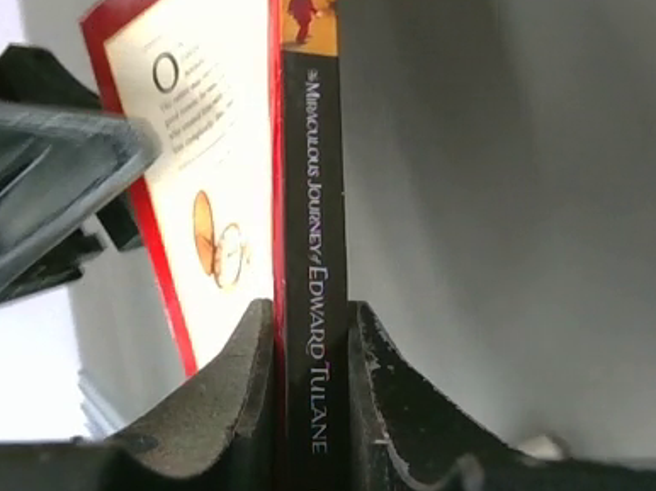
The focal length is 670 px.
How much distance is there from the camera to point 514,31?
189 mm

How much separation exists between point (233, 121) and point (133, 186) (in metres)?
0.07

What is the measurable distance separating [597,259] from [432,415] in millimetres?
115

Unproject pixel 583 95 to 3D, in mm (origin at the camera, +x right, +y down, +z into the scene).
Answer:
(68, -40, 175)

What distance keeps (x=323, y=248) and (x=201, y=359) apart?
0.342 ft

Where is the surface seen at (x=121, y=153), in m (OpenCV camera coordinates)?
(-0.058, -0.026, 0.186)

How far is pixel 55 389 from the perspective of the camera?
0.84 m

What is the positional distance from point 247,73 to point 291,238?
7.4cm

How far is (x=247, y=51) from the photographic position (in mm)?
178

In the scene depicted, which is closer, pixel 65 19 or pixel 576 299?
pixel 576 299

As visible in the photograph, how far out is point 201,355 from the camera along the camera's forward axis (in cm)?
21.3

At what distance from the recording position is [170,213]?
0.22 metres

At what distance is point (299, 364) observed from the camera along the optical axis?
11.6cm

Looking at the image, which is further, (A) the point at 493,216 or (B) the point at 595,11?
(A) the point at 493,216

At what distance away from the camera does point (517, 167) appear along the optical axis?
19.8cm

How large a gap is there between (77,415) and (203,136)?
765mm

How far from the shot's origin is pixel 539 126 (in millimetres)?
189

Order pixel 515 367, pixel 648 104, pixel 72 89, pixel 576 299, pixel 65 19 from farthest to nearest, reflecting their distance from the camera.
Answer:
1. pixel 65 19
2. pixel 72 89
3. pixel 515 367
4. pixel 576 299
5. pixel 648 104

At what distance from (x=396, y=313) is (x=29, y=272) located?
0.450 feet

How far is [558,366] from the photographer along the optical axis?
20.1 centimetres

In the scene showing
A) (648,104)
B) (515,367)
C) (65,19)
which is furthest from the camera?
(65,19)

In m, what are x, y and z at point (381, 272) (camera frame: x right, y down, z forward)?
(0.021, 0.011, 0.267)
